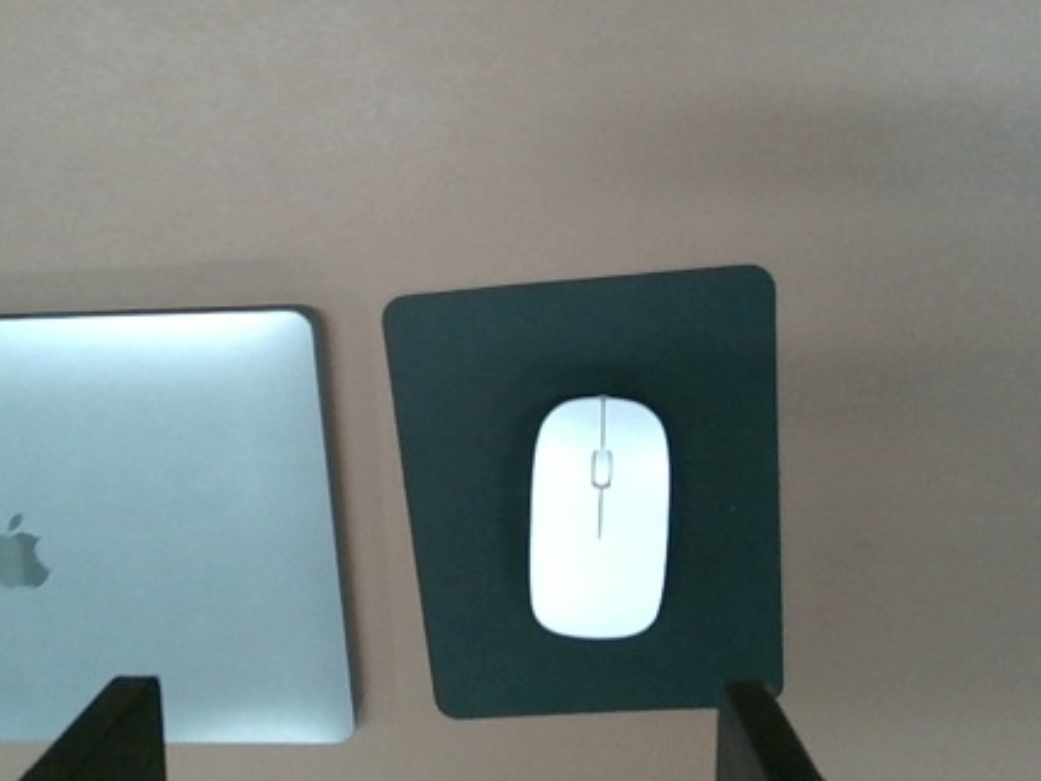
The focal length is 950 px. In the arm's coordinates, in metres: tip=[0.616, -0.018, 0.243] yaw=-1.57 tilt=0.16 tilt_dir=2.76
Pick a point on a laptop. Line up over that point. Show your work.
Laptop: at (18, 521)
Where the gripper would land: (509, 380)
Offset right in the picture ≈ -0.224 m
Offset up in the picture ≈ -0.064 m
Picture right, in the arm's axes = (cos(yaw), sin(yaw)) = (cos(-1.57), sin(-1.57)) = (0.001, -1.000)
Picture up, in the arm's axes = (-sin(yaw), cos(yaw)) = (1.000, 0.001)
Move = offset right × picture right + offset up × picture up = -0.224 × (0.001, -1.000) + (-0.064) × (1.000, 0.001) = (-0.064, 0.224) m
Goal = tip + move = (0.616, -0.018) + (-0.064, 0.224) = (0.552, 0.206) m
Length of the move = √((-0.064)² + 0.224²) = 0.233 m
Lined up before the move (within 0.02 m)? 0.233 ≥ 0.02, so no
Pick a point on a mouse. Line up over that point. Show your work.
Mouse: at (599, 517)
Where the gripper would land: (509, 380)
Offset right in the picture ≈ 0.038 m
Offset up in the picture ≈ -0.053 m
Picture right, in the arm's axes = (cos(yaw), sin(yaw)) = (cos(-1.57), sin(-1.57)) = (0.001, -1.000)
Picture up, in the arm's axes = (-sin(yaw), cos(yaw)) = (1.000, 0.001)
Move = offset right × picture right + offset up × picture up = 0.038 × (0.001, -1.000) + (-0.053) × (1.000, 0.001) = (-0.053, -0.038) m
Goal = tip + move = (0.616, -0.018) + (-0.053, -0.038) = (0.563, -0.056) m
Length of the move = √((-0.053)² + (-0.038)²) = 0.065 m
Lined up before the move (within 0.02 m)? 0.065 ≥ 0.02, so no
